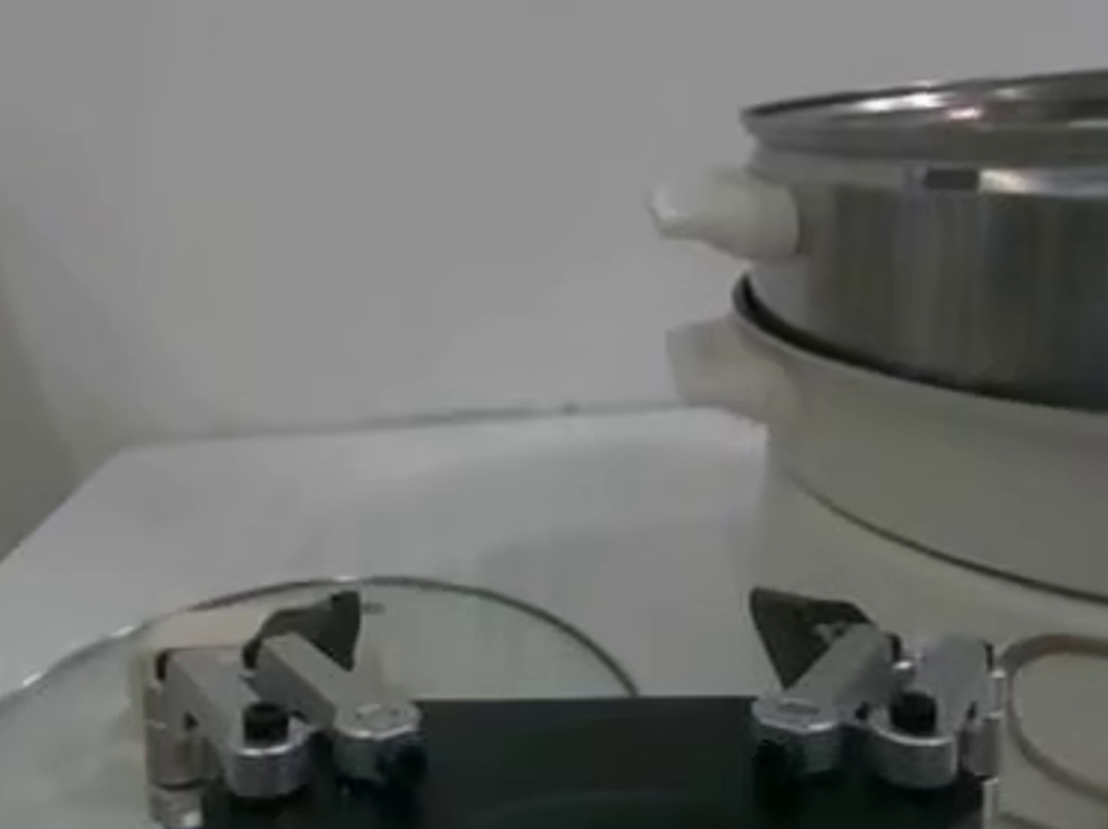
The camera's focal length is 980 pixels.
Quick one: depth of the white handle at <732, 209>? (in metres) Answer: 0.329 m.
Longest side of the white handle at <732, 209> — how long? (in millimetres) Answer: 53 mm.
